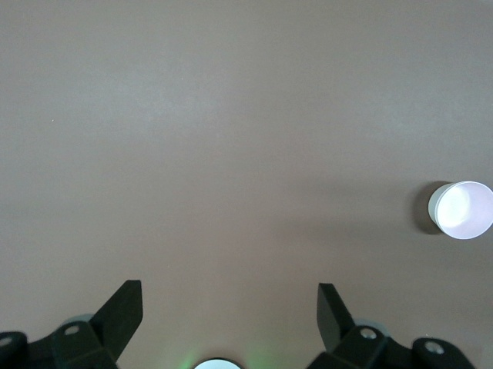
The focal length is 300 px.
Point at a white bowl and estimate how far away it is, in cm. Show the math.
Position in the image: (461, 205)
Opposite edges: (460, 182), (460, 238)
Apparent size = 238 - 182 = 56 px
Physical size ≈ 11.6 cm
Depth = focal length * physical size / apparent size = 300 * 11.6 / 56 = 62.1 cm
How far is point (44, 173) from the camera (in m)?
0.638
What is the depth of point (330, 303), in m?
0.128
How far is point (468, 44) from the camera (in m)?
0.592
